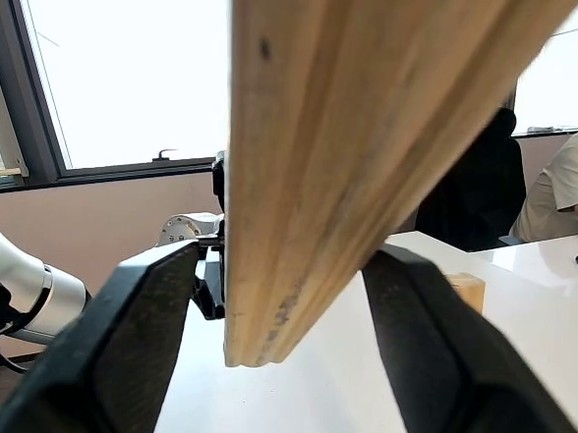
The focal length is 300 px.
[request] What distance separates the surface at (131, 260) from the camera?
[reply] 3.2 inches.
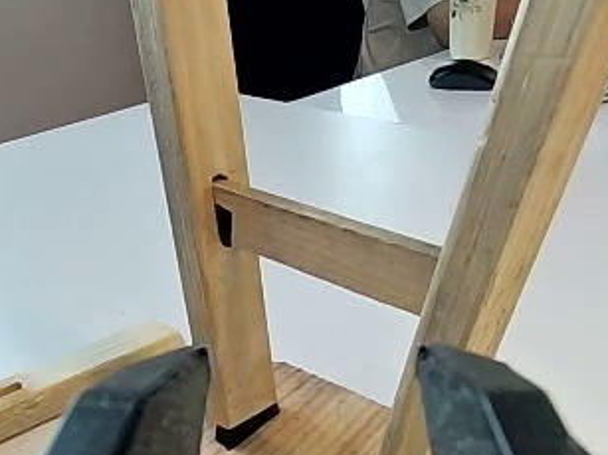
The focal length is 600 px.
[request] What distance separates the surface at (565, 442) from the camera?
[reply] 2.5 inches.
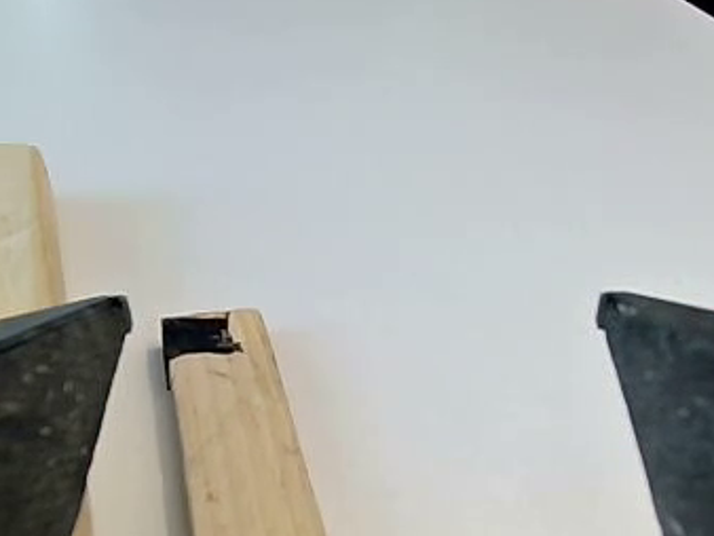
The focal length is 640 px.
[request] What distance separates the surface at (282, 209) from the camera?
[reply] 8.9 inches.
